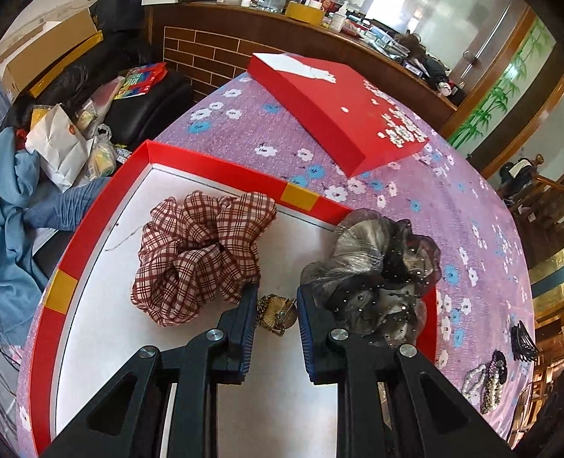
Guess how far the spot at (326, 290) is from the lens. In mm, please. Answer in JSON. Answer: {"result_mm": 127}
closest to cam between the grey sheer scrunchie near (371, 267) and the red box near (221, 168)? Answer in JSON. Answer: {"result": "grey sheer scrunchie"}
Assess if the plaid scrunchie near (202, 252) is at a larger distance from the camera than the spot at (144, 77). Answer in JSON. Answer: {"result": false}
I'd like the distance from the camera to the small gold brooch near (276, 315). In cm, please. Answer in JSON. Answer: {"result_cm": 12.9}
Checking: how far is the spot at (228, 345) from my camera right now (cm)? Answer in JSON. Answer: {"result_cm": 7.3}
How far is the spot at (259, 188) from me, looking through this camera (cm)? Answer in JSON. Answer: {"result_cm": 16.1}
